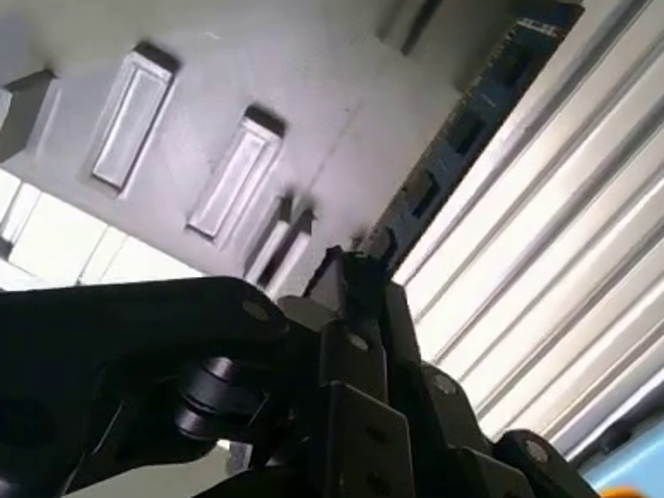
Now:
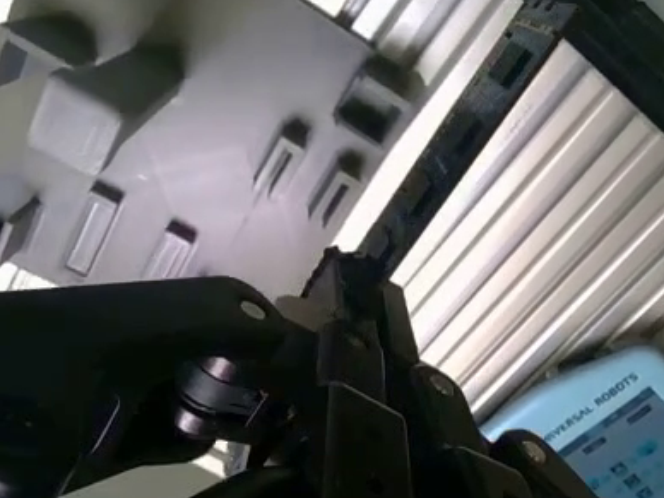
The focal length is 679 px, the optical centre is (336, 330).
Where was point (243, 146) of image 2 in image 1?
out of view
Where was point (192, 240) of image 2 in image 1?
[281, 134]
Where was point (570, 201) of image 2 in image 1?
out of view
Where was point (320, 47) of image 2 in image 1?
out of view
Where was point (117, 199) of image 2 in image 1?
[171, 67]
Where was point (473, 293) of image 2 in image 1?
out of view
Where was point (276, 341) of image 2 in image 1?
on the gripper
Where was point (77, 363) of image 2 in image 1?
on the gripper
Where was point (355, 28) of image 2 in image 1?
out of view
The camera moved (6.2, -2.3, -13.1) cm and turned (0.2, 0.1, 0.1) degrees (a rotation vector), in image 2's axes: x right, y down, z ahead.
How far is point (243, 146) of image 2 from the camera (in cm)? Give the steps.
Same point in image 1: out of view, so can't triangulate
Depth: about 37.9 cm
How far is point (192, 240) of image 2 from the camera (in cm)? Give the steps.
Same point in image 1: (281, 134)
Lens distortion: small
Corrected for the turn = (281, 134) rotated by (-0.2, -0.1, -0.1) degrees = (280, 137)
Disparity in y = 137 - 240 = -103 px
Pixels from centre = 137 - 330 = -193 px
Depth = (focal length * move down - pixels from centre * move ahead) / disparity = (679 * (-2.3) - (-193) * (-13.1)) / (-103) = (-1561.7 - 2528.3) / (-103) = -4090 / (-103) = 39.7 cm
